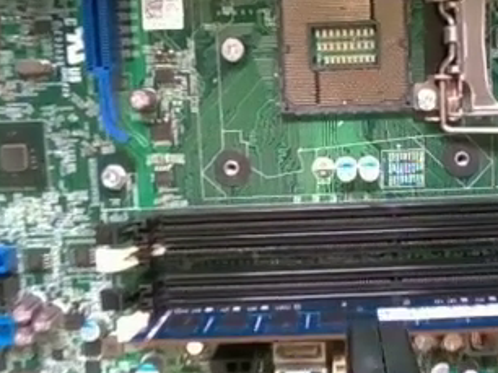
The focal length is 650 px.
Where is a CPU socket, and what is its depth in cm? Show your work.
Location: (345, 46)
Edge pixels: (282, 49), (407, 46)
Apparent size = √((407 − 282)² + (49 − 46)²) = 125 px
Physical size ≈ 4.0 cm
Distance = focal length × physical size / apparent size = 650 × 4.0 / 125 = 20.8 cm
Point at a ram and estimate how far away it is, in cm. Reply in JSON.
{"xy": [300, 321], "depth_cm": 19.7}
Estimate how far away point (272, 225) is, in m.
0.208
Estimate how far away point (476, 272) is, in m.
0.208
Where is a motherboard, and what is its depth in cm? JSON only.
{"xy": [251, 118], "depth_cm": 20.9}
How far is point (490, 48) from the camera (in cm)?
20.6
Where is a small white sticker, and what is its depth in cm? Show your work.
Location: (163, 12)
Edge pixels: (142, 13), (183, 10)
Apparent size = √((183 − 142)² + (13 − 10)²) = 41 px
Physical size ≈ 1.3 cm
Distance = focal length × physical size / apparent size = 650 × 1.3 / 41 = 20.6 cm
